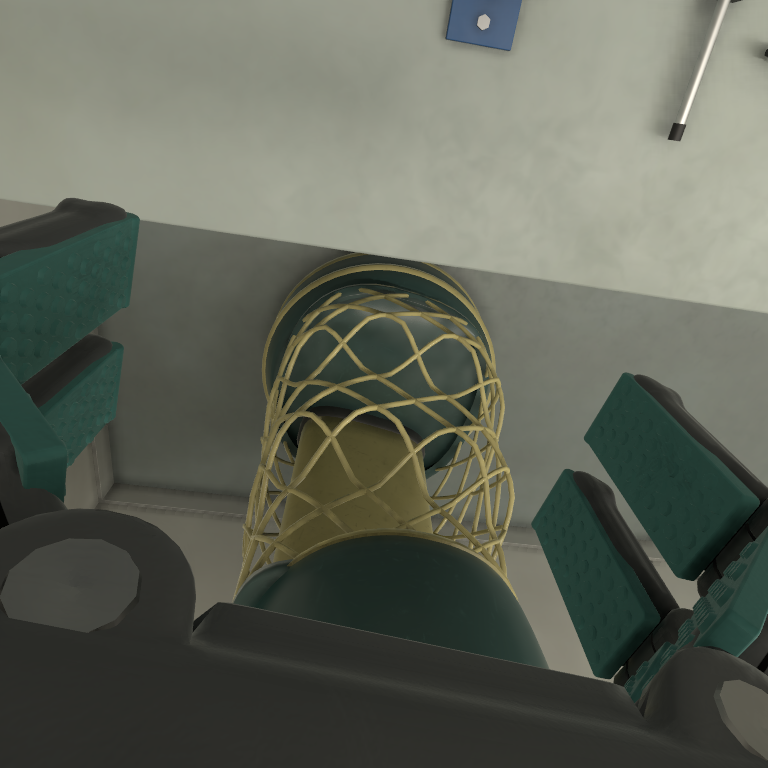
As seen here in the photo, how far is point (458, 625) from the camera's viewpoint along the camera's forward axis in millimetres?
476

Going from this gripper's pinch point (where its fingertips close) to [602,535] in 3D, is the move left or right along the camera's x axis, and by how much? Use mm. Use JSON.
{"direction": "right", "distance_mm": 53}

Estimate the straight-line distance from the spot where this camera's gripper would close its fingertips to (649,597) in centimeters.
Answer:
7.4

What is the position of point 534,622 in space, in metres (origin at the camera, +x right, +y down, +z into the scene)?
(0.399, 0.633, 1.414)

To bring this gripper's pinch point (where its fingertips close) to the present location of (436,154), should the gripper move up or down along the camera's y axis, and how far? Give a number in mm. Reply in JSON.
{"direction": "up", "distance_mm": 191}

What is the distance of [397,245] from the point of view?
0.474 meters

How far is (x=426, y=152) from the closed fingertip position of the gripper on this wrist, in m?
0.367

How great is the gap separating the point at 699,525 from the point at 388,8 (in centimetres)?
42.7

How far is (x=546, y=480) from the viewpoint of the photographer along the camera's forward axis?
1636 mm

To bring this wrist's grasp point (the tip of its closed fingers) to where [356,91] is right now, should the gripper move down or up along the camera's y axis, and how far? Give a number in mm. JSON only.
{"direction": "up", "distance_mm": 231}

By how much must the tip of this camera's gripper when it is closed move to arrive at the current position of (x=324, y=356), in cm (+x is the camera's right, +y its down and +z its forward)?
(-12.8, -6.3, 105.6)

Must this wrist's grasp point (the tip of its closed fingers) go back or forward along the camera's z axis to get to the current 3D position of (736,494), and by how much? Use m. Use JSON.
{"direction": "back", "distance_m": 0.040}

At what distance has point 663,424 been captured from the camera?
0.109 m

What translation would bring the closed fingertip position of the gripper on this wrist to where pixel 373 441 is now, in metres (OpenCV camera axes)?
(-0.019, 0.125, 1.050)

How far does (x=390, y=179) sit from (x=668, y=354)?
1254mm

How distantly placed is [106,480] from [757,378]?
73.73 inches

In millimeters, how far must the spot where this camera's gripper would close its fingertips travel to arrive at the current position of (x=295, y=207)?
370

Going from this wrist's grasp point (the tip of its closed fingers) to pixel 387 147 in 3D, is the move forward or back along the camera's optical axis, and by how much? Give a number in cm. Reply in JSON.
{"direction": "forward", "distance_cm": 30.7}

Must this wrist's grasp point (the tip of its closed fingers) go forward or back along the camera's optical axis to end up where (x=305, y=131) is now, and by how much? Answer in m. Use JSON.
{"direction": "forward", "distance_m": 0.301}

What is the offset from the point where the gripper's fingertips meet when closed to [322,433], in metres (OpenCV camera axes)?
(-0.129, 0.105, 1.027)
